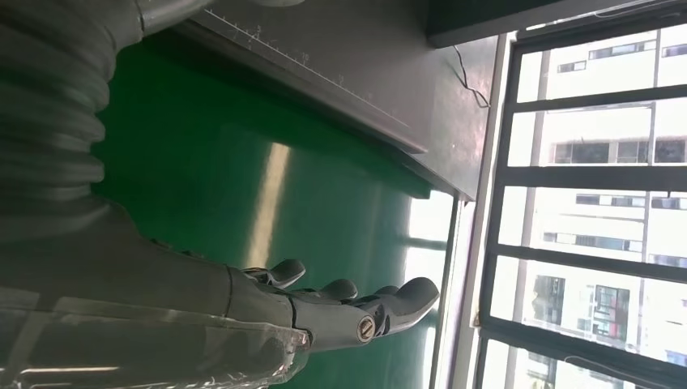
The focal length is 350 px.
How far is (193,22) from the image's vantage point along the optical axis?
0.203 m
